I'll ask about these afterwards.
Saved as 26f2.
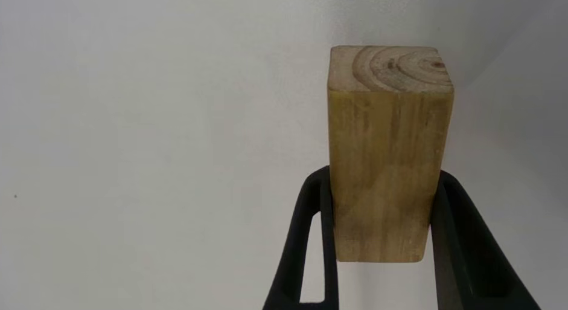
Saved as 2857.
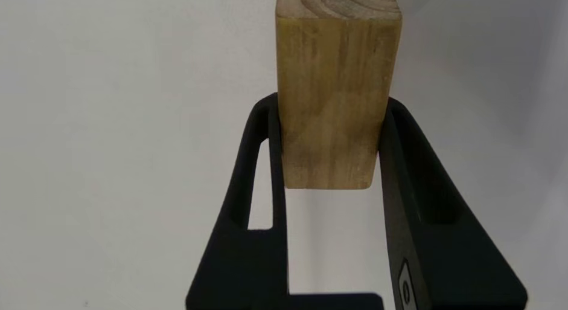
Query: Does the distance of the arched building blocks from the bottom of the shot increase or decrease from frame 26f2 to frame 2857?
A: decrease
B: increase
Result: B
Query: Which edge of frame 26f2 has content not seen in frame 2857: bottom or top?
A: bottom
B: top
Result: B
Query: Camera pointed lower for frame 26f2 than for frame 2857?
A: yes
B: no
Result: B
